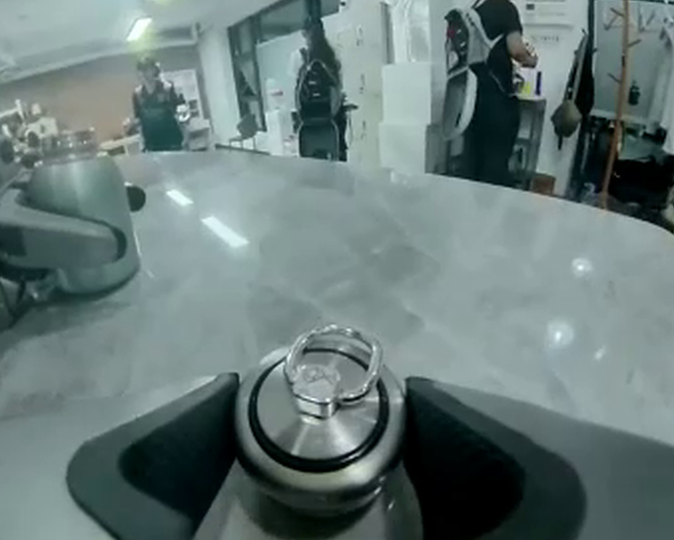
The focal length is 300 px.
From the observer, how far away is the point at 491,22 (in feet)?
4.388

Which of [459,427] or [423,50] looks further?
[423,50]

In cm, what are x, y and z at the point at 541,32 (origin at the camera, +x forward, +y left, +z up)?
(162.4, -158.3, 173.2)

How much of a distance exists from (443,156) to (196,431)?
2.866 meters

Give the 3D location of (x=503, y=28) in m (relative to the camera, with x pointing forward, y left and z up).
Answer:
(1.333, -1.016, 1.394)

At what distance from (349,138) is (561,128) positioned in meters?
1.968

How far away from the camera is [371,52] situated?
231.0cm

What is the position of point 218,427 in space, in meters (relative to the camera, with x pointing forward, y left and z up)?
(0.079, 0.033, -0.046)

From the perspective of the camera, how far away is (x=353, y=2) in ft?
8.379

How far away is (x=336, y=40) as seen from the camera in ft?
8.116

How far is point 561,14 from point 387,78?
1.492 meters

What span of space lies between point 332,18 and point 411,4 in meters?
0.869

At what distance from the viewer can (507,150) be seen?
1.732m

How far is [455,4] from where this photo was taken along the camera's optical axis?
1937mm

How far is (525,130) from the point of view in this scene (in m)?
2.054

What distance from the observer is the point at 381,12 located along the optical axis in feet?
6.756

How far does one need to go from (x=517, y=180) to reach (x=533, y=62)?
3.130 feet

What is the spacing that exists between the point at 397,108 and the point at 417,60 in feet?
1.469

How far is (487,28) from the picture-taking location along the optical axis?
1369 millimetres
